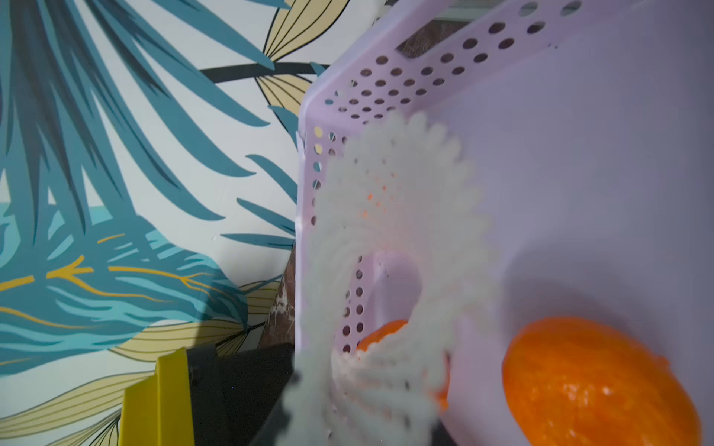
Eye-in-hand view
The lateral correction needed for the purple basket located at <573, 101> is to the right.
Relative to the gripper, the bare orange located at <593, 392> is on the right.
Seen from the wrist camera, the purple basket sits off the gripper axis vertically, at 8.0cm up.
